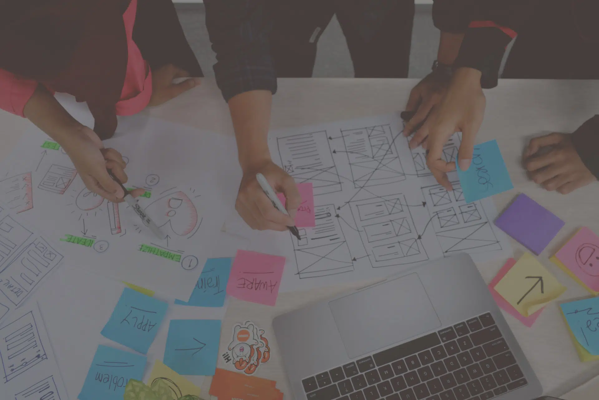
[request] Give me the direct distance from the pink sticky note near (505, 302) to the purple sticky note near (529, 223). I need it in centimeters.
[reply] The estimated distance from the purple sticky note near (529, 223) to the pink sticky note near (505, 302) is 12.4 centimetres.
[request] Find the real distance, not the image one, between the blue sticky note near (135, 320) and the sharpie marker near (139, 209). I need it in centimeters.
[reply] A string stretched from the blue sticky note near (135, 320) to the sharpie marker near (139, 209) would measure 15.8 centimetres.
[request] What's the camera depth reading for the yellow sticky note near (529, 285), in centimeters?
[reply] Seen from the camera, the yellow sticky note near (529, 285) lies at a depth of 62.7 centimetres.
